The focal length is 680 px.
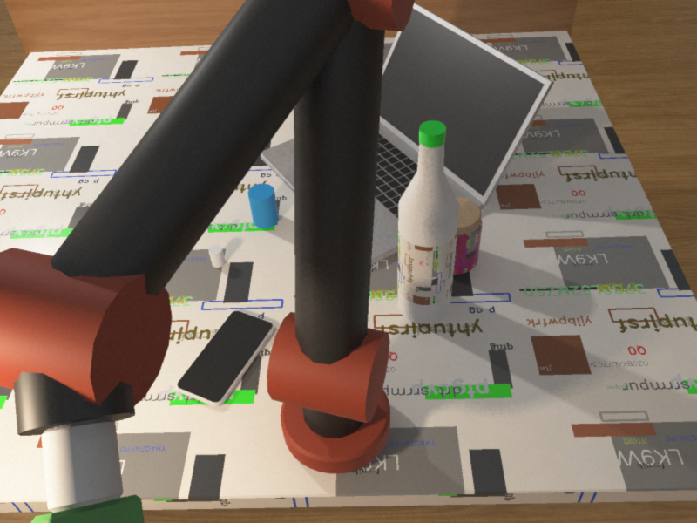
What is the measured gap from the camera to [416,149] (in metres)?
1.229

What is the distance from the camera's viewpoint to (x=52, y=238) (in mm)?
1122

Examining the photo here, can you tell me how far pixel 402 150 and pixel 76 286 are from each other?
2.786 feet

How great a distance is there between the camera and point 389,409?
2.702 feet

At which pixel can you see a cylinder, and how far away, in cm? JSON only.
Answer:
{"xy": [263, 206], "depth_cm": 108.2}

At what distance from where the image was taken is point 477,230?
0.973 m

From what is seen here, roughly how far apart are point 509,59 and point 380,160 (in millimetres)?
277

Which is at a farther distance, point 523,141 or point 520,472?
point 523,141

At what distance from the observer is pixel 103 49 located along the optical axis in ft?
5.200

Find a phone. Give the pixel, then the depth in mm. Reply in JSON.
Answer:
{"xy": [225, 358], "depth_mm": 920}

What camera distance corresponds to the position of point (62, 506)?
0.447m

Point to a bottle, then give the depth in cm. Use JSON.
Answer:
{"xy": [427, 233], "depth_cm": 83.5}

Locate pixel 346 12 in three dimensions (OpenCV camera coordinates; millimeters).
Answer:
(-2, -192, 523)

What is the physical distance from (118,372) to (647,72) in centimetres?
263.1

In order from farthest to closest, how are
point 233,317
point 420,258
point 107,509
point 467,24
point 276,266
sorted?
1. point 467,24
2. point 276,266
3. point 233,317
4. point 420,258
5. point 107,509

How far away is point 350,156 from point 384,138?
0.680 m

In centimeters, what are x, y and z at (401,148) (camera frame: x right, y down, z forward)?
(9.6, -20.5, 123.5)

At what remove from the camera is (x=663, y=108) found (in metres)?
2.432

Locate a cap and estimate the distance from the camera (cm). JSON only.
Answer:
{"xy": [217, 255], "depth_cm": 103.9}

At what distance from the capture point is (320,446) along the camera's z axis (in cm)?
78.9

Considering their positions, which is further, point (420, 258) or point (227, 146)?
point (420, 258)
